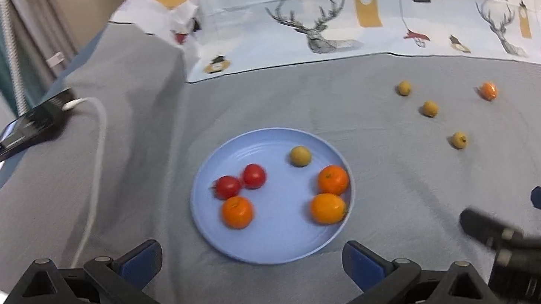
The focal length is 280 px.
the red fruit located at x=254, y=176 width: 3 cm
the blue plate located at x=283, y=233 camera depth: 31 cm
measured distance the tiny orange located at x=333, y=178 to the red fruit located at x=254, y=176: 10 cm
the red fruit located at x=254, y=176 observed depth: 35 cm
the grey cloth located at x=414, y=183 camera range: 33 cm
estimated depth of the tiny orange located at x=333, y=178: 32 cm
